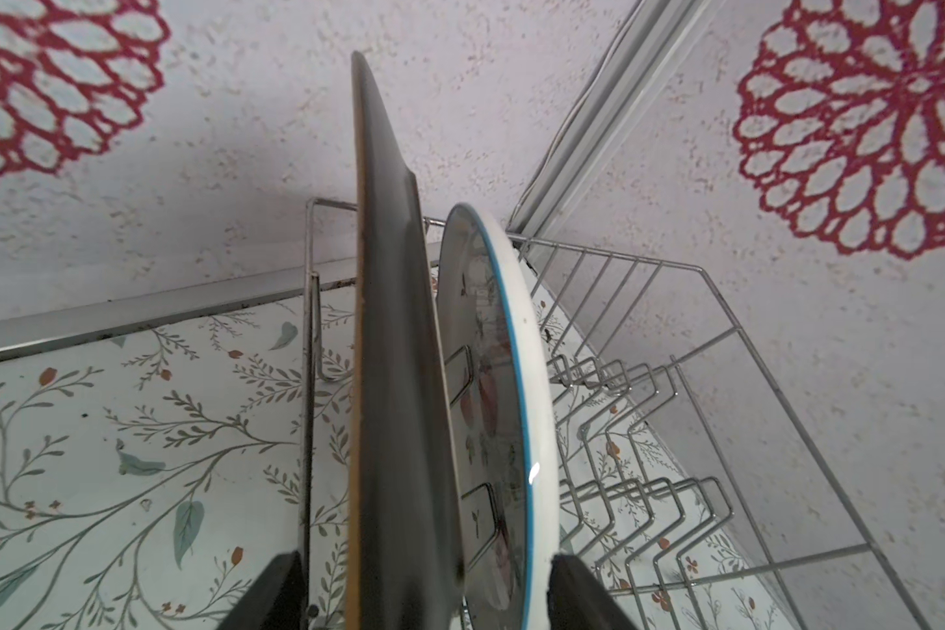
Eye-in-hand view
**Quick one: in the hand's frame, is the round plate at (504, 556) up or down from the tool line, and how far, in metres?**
0.043 metres down.

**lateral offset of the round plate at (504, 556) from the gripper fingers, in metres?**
0.027 metres to the right.

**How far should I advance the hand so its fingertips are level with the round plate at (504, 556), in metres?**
Roughly 0.038 metres.

